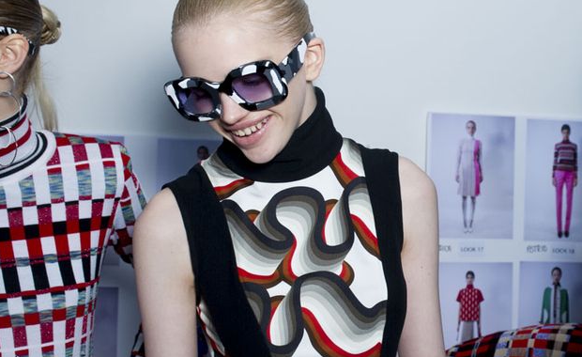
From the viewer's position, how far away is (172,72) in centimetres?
234

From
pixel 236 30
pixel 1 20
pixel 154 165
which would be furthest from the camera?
pixel 154 165

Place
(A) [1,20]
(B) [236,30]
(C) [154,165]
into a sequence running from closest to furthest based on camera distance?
(B) [236,30] < (A) [1,20] < (C) [154,165]

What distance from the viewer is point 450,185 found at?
2.46 m

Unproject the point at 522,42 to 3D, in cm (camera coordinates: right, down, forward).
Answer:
(67, -39, 250)

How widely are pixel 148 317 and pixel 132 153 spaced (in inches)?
41.7

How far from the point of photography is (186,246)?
1340mm

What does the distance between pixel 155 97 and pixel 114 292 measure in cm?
53

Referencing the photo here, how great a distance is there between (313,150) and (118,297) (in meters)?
1.13

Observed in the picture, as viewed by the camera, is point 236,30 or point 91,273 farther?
point 91,273

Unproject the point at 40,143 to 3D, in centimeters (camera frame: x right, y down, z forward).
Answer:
(-48, -6, 175)

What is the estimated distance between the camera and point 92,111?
2338 mm

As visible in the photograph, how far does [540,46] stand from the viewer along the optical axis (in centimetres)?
250

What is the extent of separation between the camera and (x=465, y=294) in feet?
8.12

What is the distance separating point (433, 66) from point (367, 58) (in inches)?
7.5

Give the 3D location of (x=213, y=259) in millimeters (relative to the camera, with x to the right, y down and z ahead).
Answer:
(-116, 124, 1333)

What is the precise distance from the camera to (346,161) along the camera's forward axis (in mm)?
1420

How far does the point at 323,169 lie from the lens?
4.61 feet

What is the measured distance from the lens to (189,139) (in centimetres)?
235

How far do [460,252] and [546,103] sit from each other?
0.50m

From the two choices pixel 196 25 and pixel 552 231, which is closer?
pixel 196 25

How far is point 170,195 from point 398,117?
3.91 ft

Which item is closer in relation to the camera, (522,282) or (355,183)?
(355,183)
